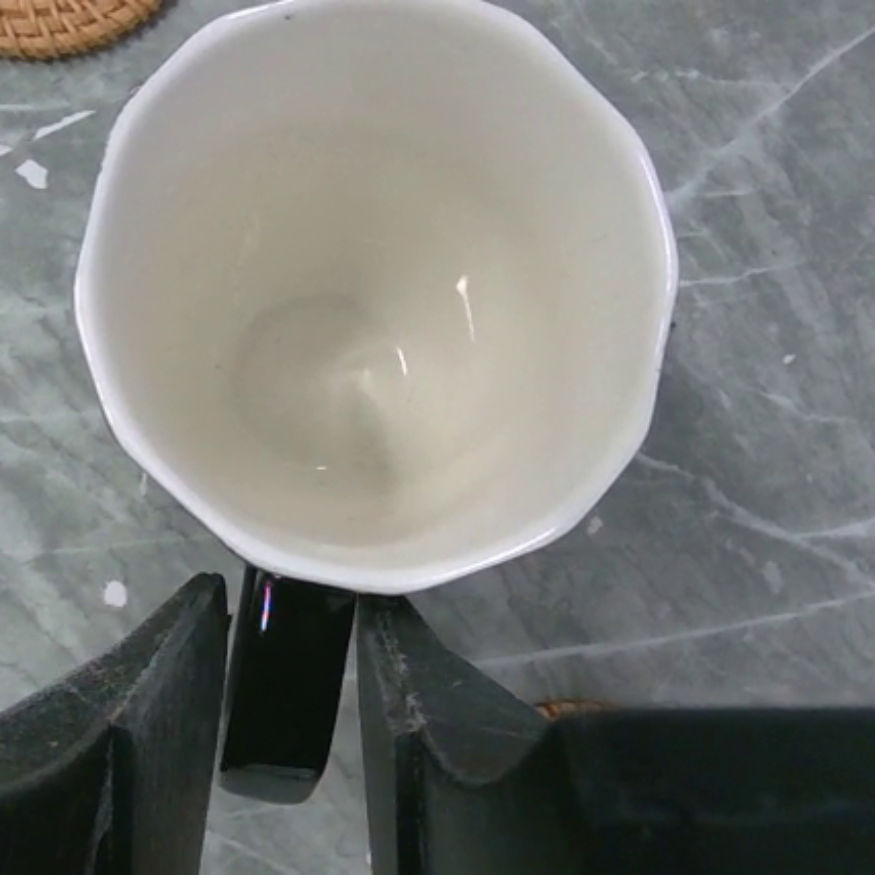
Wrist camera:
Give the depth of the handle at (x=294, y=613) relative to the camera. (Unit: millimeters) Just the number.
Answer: 140
